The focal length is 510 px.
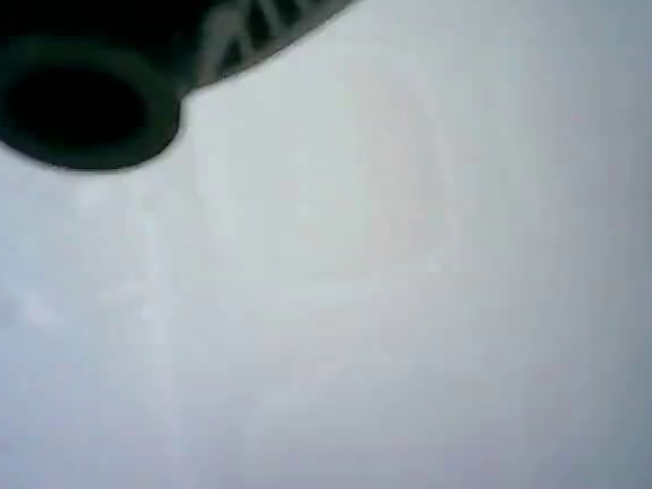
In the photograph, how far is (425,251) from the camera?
0.241 metres

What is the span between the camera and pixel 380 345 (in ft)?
0.824

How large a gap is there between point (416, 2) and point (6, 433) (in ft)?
0.944

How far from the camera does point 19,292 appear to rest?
24.8 cm

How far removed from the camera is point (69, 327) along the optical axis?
0.251 metres

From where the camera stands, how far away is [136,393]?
25.8 centimetres

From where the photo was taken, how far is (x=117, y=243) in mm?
242

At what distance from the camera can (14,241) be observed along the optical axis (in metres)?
0.242

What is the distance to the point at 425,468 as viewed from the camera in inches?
10.44

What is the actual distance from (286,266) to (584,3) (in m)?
0.173

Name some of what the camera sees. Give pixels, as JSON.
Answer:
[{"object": "black sleeve", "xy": [74, 104]}]

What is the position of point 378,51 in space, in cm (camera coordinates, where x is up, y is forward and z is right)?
(8.4, 22.1, 2.3)

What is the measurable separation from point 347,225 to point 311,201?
2.0 cm

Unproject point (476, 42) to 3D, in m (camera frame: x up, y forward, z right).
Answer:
(0.087, 0.220, 0.065)

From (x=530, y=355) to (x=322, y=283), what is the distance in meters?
0.108
